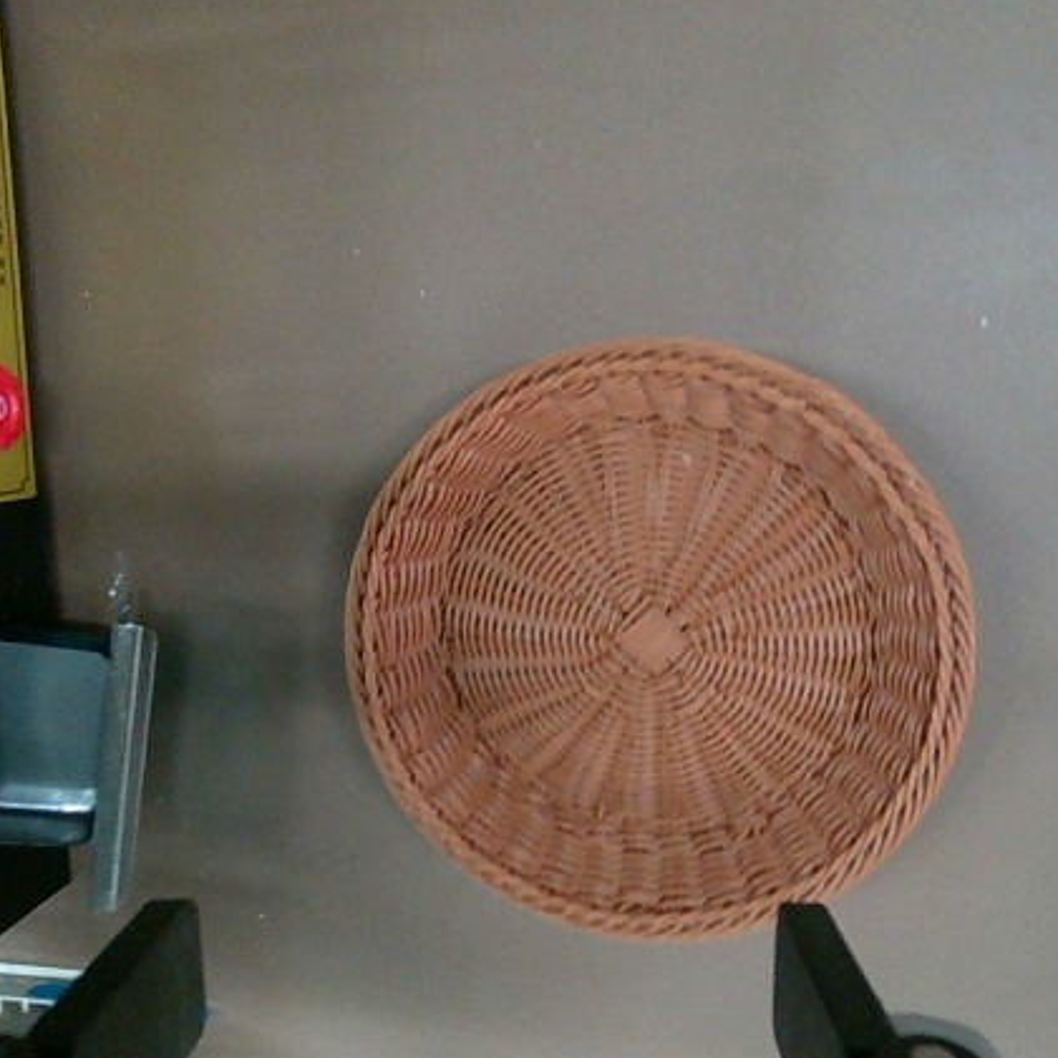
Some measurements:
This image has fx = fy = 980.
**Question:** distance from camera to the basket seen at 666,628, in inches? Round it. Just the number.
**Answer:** 19

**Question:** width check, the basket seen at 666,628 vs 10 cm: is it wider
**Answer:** Yes

